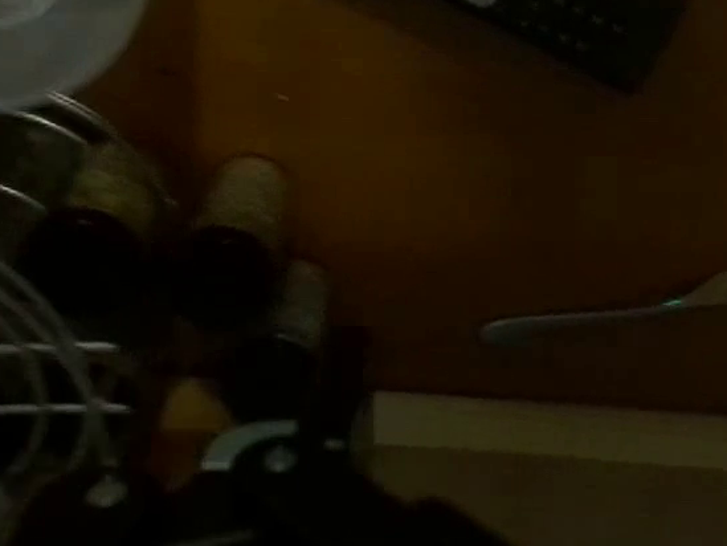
1. Find the distance between the fork at (660, 308) and the camera.
A. 259 mm
B. 504 mm
C. 134 mm
B
2. Please compute the straight-line distance between the fork at (660, 308) and the spot at pixel (356, 159).
A. 179 mm
B. 321 mm
A
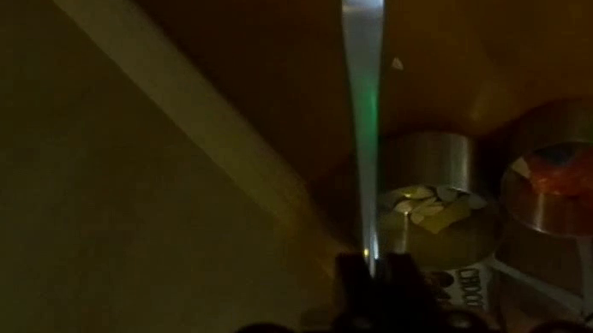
3. Find the distance between the spot at pixel (127, 296) and the camera.
A. 180 mm
B. 320 mm
B
4. Please compute the straight-line distance between the spot at pixel (326, 250) and the spot at pixel (125, 182).
A. 22 mm
B. 168 mm
C. 85 mm
D. 43 mm
B
